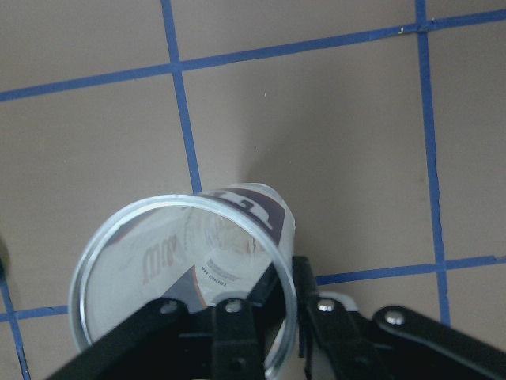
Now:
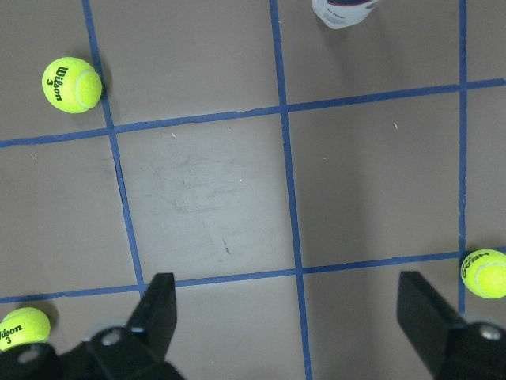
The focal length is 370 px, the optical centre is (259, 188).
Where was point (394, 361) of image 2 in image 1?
out of view
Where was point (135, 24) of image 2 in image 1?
[32, 196]
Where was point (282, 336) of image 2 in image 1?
out of view
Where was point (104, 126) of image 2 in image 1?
[2, 310]
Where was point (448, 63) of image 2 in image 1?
[419, 237]
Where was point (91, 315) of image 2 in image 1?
out of view
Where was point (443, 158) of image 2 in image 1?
hidden
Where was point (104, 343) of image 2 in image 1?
on the gripper
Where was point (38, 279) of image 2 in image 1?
out of view
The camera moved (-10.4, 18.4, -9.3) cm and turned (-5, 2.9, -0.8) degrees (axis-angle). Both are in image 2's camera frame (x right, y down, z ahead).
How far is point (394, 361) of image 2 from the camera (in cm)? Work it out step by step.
In image 1: out of view, so can't triangulate
Depth: about 58.3 cm
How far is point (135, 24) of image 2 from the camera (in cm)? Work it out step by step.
In image 1: (32, 196)
Lens distortion: small
Corrected for the turn = (32, 196) rotated by (5, -2.9, 0.8) degrees = (5, 160)
Disparity in y = 160 - 24 = 136 px
Pixels from centre = 160 - 188 = -28 px
Depth = (focal length * move down - pixels from centre * move ahead) / disparity = (370 * 18.4 - (-28) * (-9.3)) / 136 = (6808 - 260.4) / 136 = 6547.6 / 136 = 48.1 cm
